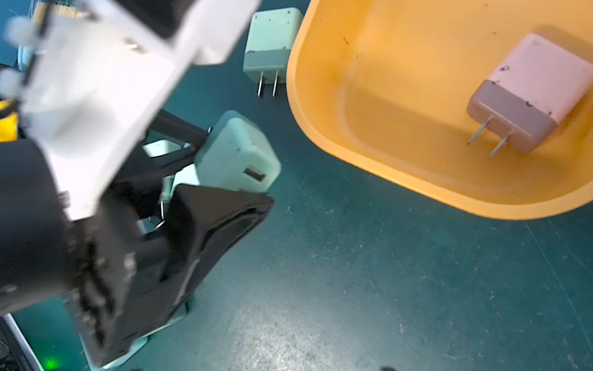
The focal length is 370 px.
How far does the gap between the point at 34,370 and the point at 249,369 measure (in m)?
0.246

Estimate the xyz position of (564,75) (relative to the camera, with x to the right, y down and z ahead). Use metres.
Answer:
(0.137, -0.053, 0.211)

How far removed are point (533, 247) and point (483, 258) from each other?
0.083 feet

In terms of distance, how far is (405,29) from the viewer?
26.8 cm

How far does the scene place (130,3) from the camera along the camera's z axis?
0.287 ft

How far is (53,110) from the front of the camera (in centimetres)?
9.6

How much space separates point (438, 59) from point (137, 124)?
216 mm

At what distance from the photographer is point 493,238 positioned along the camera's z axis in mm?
235

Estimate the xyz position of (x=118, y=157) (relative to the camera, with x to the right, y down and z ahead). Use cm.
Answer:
(-5.3, -0.8, 10.5)

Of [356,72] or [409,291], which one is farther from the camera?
[356,72]

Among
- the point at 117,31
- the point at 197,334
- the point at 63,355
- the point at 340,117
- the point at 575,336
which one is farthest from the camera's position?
the point at 63,355

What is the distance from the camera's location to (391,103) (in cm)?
26.3

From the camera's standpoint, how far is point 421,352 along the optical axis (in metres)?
0.236

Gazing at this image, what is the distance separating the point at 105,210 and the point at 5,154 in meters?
0.030

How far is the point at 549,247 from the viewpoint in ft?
0.739

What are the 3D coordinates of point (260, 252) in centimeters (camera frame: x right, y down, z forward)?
(-2.9, 4.8, 28.2)

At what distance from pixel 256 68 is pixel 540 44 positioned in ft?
0.573

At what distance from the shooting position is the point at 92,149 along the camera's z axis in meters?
0.101

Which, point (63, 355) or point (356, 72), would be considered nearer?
point (356, 72)

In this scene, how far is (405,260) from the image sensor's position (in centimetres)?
24.8

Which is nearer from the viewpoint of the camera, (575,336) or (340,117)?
(575,336)

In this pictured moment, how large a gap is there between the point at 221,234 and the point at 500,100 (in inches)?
6.74

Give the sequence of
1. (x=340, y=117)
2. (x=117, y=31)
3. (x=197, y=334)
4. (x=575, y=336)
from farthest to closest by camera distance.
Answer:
(x=197, y=334) → (x=340, y=117) → (x=575, y=336) → (x=117, y=31)
